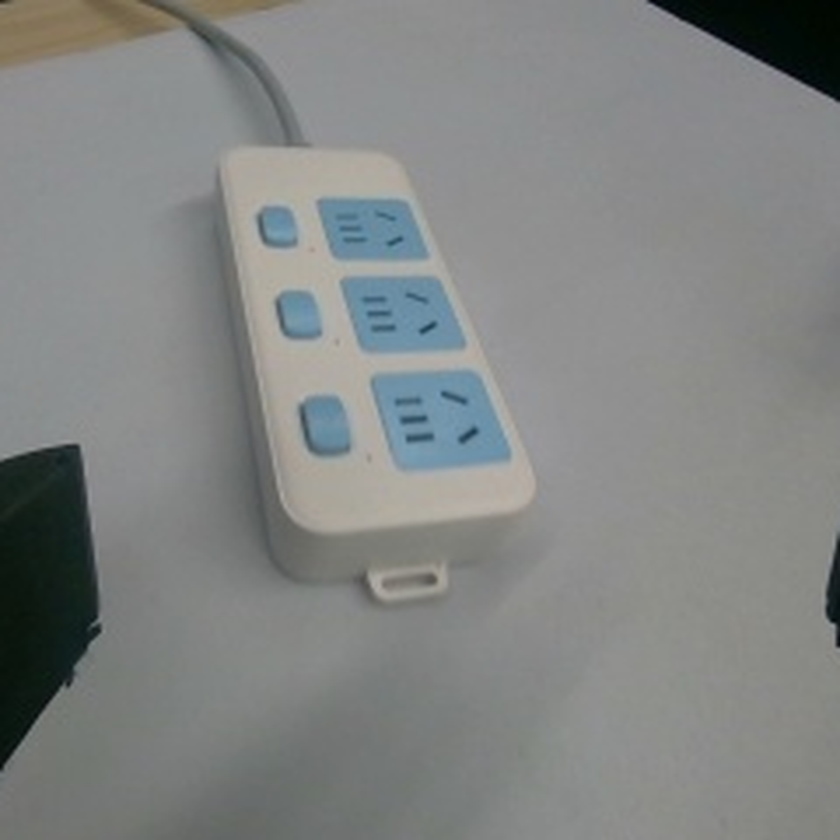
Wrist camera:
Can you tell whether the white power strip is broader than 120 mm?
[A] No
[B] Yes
A
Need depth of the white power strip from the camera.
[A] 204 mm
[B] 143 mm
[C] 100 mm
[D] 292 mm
A
